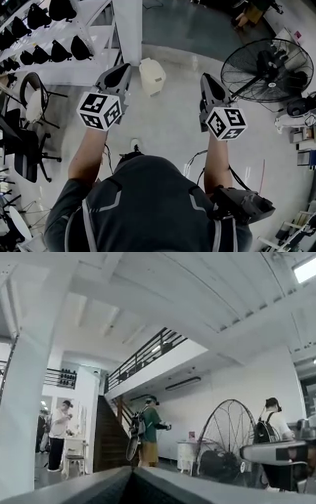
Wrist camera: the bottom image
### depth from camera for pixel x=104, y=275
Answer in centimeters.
It's about 131.2 cm away.

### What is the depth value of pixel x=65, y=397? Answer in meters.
It's roughly 6.041 m from the lens.

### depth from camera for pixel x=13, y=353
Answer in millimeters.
Around 692 mm.

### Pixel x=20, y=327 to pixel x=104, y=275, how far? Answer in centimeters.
The distance is about 99.2 cm.

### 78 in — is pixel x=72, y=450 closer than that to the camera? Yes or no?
No.

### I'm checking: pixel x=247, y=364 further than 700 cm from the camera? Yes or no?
No.

